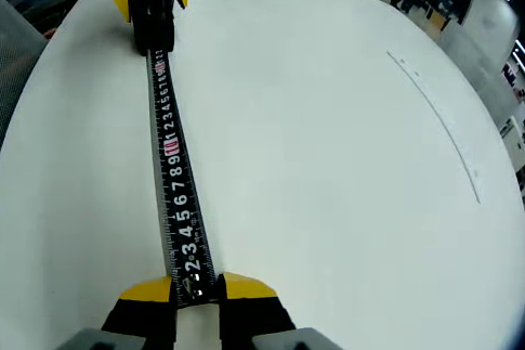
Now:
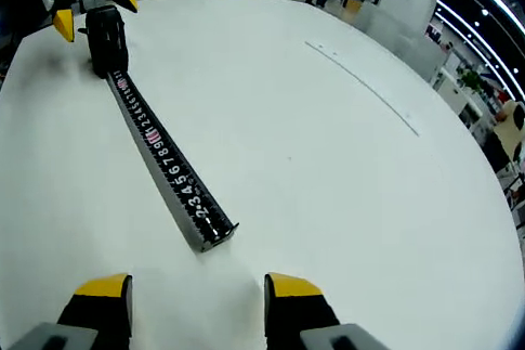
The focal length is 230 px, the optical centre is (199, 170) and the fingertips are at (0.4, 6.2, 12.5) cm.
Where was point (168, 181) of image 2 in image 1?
[166, 205]
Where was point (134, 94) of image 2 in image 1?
[168, 85]
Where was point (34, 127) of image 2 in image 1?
[66, 96]
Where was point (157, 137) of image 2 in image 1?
[175, 149]
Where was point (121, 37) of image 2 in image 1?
[167, 13]
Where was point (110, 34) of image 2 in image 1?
[152, 8]
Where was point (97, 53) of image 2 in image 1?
[139, 28]
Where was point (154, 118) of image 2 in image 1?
[178, 123]
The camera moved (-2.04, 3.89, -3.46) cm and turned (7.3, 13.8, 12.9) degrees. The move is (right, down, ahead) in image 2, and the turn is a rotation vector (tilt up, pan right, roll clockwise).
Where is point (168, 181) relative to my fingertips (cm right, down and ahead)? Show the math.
In image 1: (166, 205)
Lens distortion: small
Corrected for the turn = (166, 205) rotated by (-7.3, -13.8, -12.9) degrees = (118, 253)
Disparity in y = 253 - 181 = 72 px
Pixels from centre = 253 - 170 = 83 px
Depth = (focal length * move down - pixels from centre * move ahead) / disparity = (230 * 3.89 - 83 * (-3.46)) / 72 = (894.7 - (-287.18)) / 72 = 1181.88 / 72 = 16.4 cm
Right of the camera = (x - centre x) * depth / focal length = (168 - 199) * 16.4 / 230 = -2.2 cm
Down from the camera = (y - centre y) * depth / focal length = (181 - 170) * 16.4 / 230 = 0.8 cm
From the fingertips = (right, down, depth) - fingertips = (-2.2, 0.8, 16.4) - (0.4, 6.2, 12.5) = (-2.6, -5.4, 3.9) cm
If I closed now, would that point be between the fingertips? no
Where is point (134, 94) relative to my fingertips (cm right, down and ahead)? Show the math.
In image 1: (168, 85)
Lens distortion: small
Corrected for the turn = (168, 85) rotated by (-7.3, -13.8, -12.9) degrees = (95, 128)
Disparity in x = 95 - 134 = -39 px
Pixels from centre = 95 - 199 = -104 px
Depth = (focal length * move right - pixels from centre * move ahead) / disparity = (230 * (-2.04) - (-104) * (-3.46)) / (-39) = (-469.2 - 359.84) / (-39) = -829.04 / (-39) = 21.3 cm
Right of the camera: about -6.5 cm
Down from the camera: about -7.5 cm
From the fingertips = (right, down, depth) - fingertips = (-6.5, -7.5, 21.3) - (0.4, 6.2, 12.5) = (-6.9, -13.7, 8.8) cm
If I closed now, would that point be between the fingertips? no
